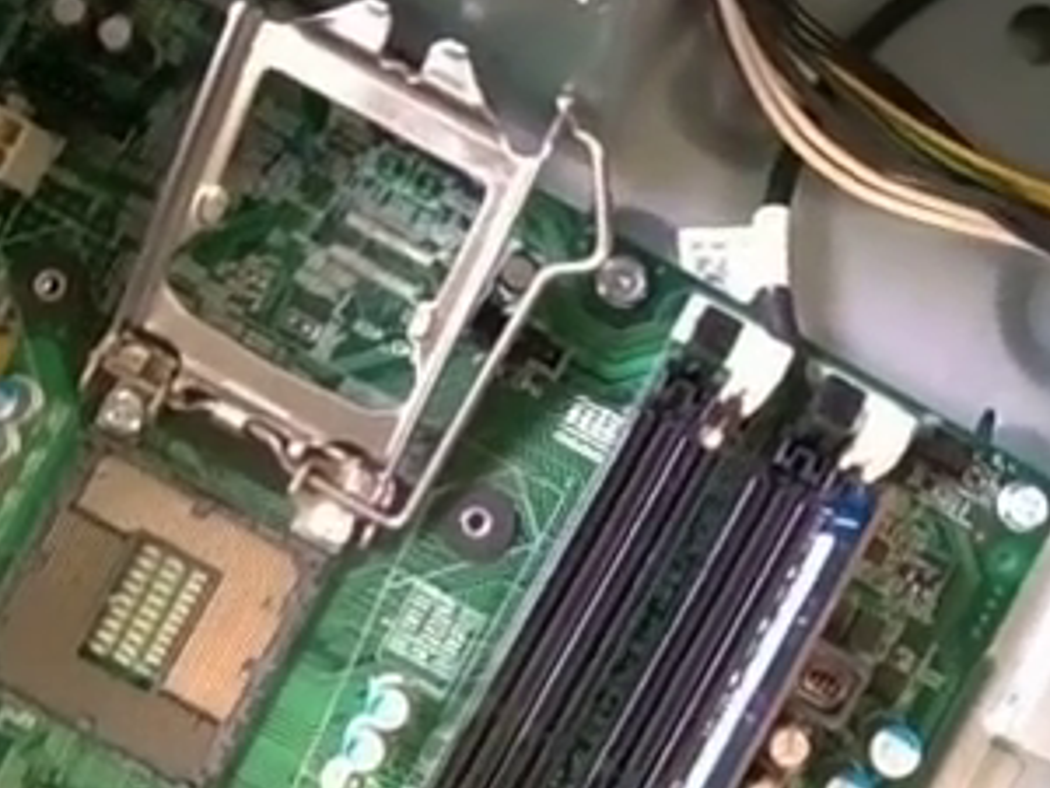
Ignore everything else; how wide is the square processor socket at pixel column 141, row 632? 4.0 centimetres
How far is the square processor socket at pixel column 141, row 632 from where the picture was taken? 21.2 centimetres
